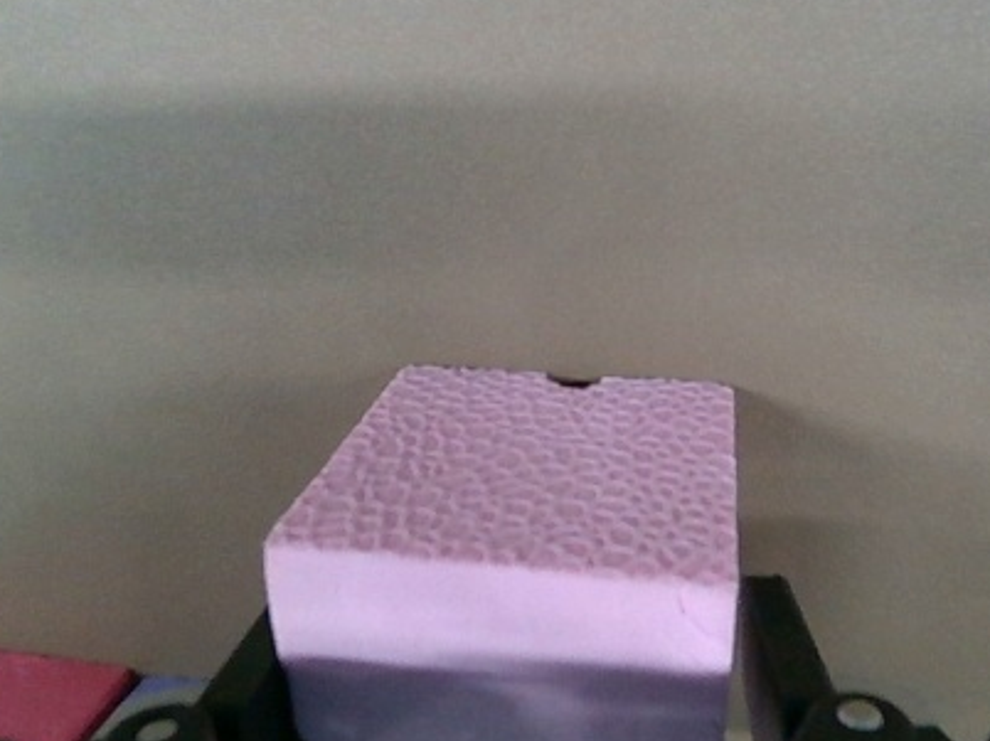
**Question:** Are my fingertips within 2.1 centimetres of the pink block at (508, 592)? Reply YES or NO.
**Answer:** NO

